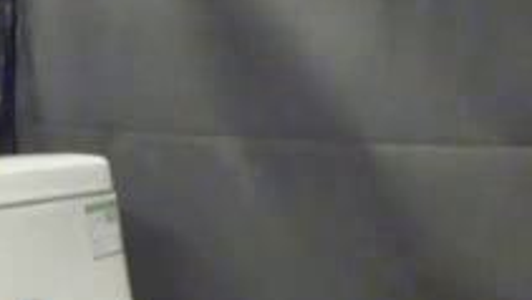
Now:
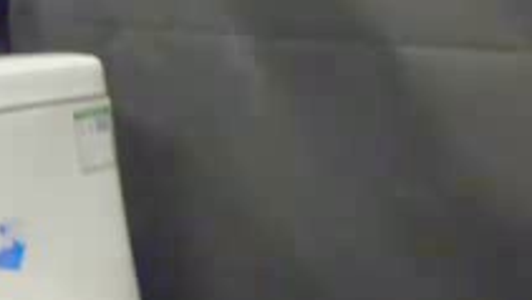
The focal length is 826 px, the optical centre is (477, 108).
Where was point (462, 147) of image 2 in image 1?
[434, 230]
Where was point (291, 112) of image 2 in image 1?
[278, 202]
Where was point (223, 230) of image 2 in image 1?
out of view
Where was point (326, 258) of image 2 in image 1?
out of view
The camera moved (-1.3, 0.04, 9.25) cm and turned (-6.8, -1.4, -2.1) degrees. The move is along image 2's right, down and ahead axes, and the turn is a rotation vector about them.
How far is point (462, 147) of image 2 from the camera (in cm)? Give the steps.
Match in image 1: (434, 230)
Lens distortion: too large to triangulate
Depth: about 79.3 cm
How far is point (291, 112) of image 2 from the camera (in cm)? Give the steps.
Match in image 1: (278, 202)
Lens distortion: too large to triangulate
Depth: about 84.7 cm
